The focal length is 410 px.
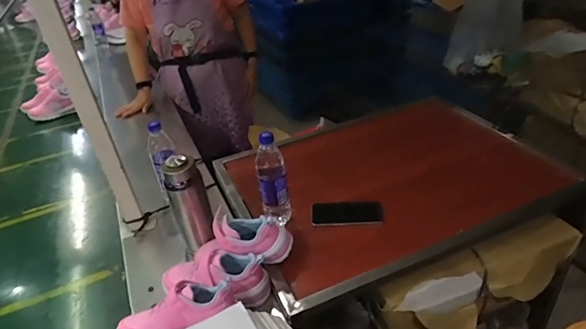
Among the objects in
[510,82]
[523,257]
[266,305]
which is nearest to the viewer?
[266,305]

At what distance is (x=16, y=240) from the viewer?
3.790ft

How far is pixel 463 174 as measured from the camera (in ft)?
4.067

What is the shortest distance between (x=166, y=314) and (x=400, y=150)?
2.725 ft

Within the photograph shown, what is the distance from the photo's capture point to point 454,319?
3.182 feet

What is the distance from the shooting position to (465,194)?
4.256ft

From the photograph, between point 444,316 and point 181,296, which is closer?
point 181,296

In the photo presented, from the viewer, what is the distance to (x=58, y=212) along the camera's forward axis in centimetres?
118.3

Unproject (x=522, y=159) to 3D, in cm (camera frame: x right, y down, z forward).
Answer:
(66.8, -1.3, 119.7)

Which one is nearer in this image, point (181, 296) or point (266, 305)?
point (181, 296)

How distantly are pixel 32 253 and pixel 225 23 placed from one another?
3.204 ft

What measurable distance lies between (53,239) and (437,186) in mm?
1165

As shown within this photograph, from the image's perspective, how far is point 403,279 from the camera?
84.6 cm

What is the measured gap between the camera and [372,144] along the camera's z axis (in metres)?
1.296

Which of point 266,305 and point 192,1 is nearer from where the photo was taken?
point 266,305

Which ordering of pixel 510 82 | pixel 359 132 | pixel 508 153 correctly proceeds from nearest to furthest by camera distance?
pixel 508 153, pixel 359 132, pixel 510 82

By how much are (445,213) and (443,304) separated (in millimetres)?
489

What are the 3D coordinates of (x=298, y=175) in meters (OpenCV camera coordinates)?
(0.018, 0.037, 1.362)

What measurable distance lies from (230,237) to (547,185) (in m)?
1.031

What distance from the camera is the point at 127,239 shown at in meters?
0.996

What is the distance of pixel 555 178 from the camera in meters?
1.260

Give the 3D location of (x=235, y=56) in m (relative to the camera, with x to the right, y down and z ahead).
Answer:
(-0.221, -0.416, 1.583)

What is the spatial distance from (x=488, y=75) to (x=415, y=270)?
1.162 metres
